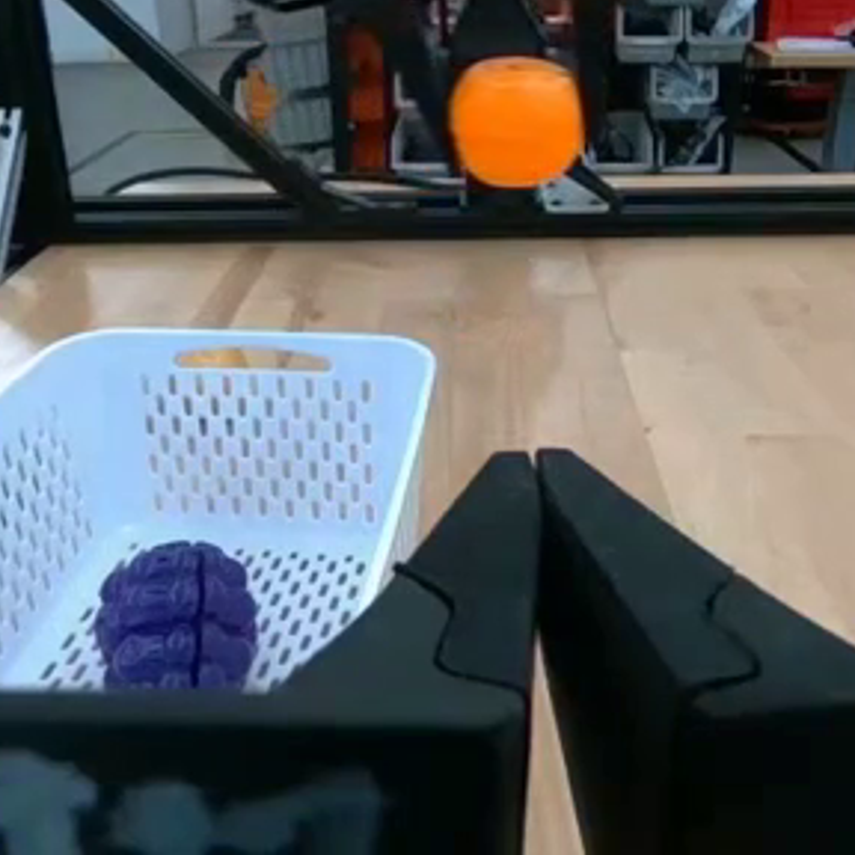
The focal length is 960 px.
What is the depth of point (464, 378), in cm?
51.6
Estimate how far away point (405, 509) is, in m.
0.271
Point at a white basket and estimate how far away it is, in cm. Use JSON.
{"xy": [129, 452], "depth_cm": 38.1}
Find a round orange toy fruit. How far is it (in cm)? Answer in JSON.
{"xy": [512, 102], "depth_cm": 35.8}
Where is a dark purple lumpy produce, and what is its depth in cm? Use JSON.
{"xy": [176, 621], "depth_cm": 28.1}
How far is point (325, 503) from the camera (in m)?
0.378
